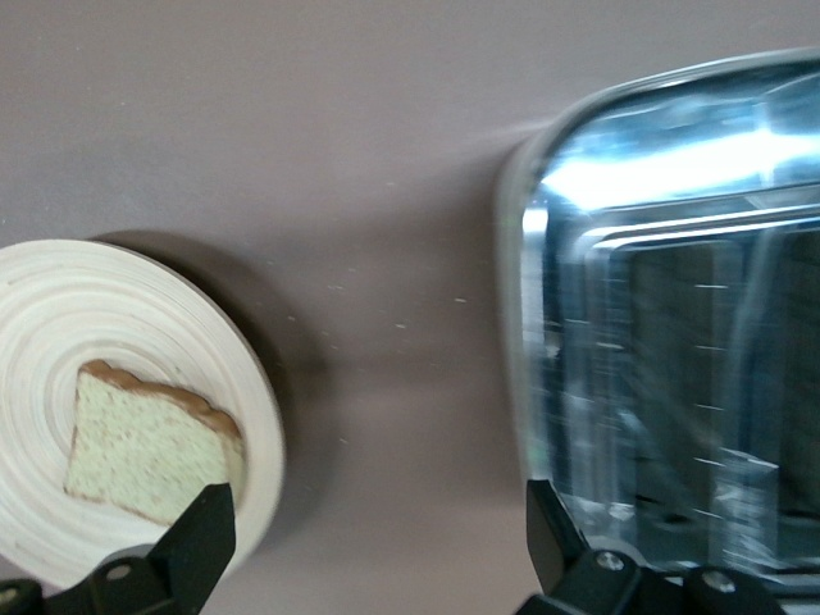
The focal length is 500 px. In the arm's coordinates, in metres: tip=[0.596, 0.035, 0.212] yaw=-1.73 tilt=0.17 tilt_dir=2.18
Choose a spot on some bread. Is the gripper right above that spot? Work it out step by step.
Bread: at (149, 445)
Where the gripper would land: (432, 321)
Offset right in the picture ≈ -0.227 m
Offset up in the picture ≈ -0.102 m
Picture right, in the arm's axes = (cos(yaw), sin(yaw)) = (cos(-1.73), sin(-1.73)) = (-0.159, -0.987)
Picture up, in the arm's axes = (-sin(yaw), cos(yaw)) = (0.987, -0.159)
Move = offset right × picture right + offset up × picture up = -0.227 × (-0.159, -0.987) + (-0.102) × (0.987, -0.159) = (-0.065, 0.240) m
Target = tip + move = (0.596, 0.035) + (-0.065, 0.240) = (0.531, 0.275) m
Length of the move = √((-0.065)² + 0.240²) = 0.249 m
Lined up (within 0.02 m)? 0.249 ≥ 0.02, so no
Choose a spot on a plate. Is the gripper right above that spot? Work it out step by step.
Plate: at (81, 301)
Where the gripper would land: (432, 321)
Offset right in the picture ≈ -0.260 m
Offset up in the picture ≈ 0.018 m
Picture right, in the arm's axes = (cos(yaw), sin(yaw)) = (cos(-1.73), sin(-1.73)) = (-0.159, -0.987)
Picture up, in the arm's axes = (-sin(yaw), cos(yaw)) = (0.987, -0.159)
Move = offset right × picture right + offset up × picture up = -0.260 × (-0.159, -0.987) + 0.018 × (0.987, -0.159) = (0.059, 0.254) m
Target = tip + move = (0.596, 0.035) + (0.059, 0.254) = (0.655, 0.289) m
Length of the move = √(0.059² + 0.254²) = 0.261 m
Lined up (within 0.02 m)? 0.261 ≥ 0.02, so no
